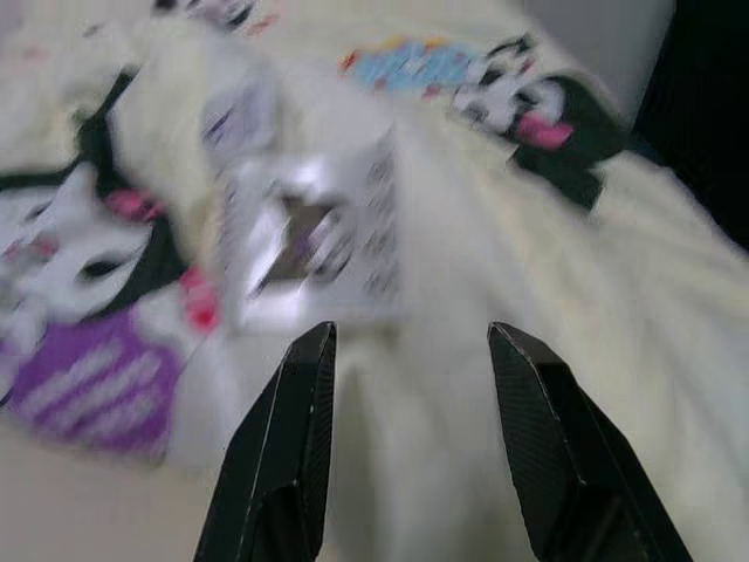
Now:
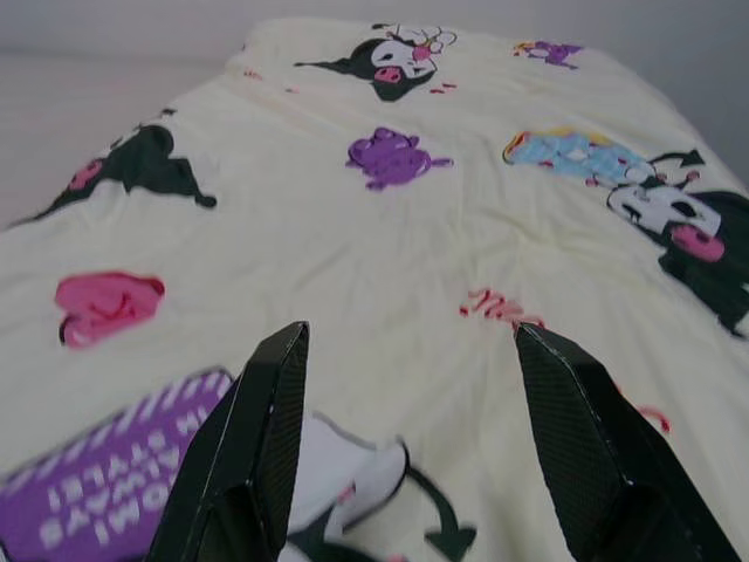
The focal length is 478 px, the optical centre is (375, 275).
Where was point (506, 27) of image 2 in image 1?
out of view
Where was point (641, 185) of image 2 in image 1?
[481, 83]
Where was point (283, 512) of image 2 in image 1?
on the gripper
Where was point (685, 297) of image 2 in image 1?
[539, 192]
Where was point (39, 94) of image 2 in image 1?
out of view
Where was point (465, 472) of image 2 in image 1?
hidden
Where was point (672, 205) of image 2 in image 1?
[514, 97]
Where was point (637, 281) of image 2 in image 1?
[490, 187]
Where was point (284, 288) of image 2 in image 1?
hidden
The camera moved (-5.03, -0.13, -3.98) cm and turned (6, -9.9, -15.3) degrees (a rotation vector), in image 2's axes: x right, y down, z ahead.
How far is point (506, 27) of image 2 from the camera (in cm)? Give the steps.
Match in image 1: out of view, so can't triangulate
Depth by eye: about 83.8 cm
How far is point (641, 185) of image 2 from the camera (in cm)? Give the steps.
Match in image 1: (481, 83)
Lens distortion: small
Without the rotation = (481, 83) rotated by (-6, 9.9, 15.3) degrees = (609, 175)
Shift in x = 609 - 641 = -32 px
Pixels from centre = 609 - 375 = 234 px
Depth = (focal length * move right - pixels from centre * move ahead) / shift = (478 * (-5.03) - 234 * (-3.98)) / (-32) = (-2404.34 - (-931.32)) / (-32) = -1473.02 / (-32) = 46.0 cm
